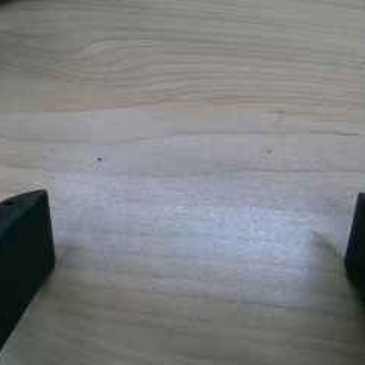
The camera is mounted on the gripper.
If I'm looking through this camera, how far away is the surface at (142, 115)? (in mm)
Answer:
166 mm
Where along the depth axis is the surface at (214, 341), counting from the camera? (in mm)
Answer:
116 mm
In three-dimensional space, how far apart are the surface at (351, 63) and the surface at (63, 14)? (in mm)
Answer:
170 mm
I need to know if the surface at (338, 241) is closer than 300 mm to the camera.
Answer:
yes
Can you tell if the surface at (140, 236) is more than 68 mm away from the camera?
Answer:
yes
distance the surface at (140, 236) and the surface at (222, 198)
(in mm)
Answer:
39 mm
